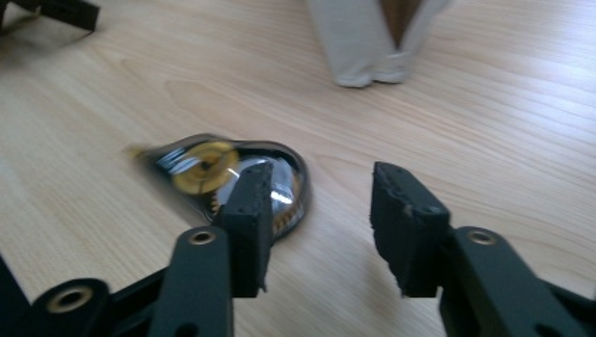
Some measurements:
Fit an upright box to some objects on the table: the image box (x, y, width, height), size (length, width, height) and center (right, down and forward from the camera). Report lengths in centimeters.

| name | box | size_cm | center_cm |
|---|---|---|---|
| black plastic part | [370, 163, 81, 135] | [4.5, 1.6, 4.4] | [3.4, 2.1, 10.4] |

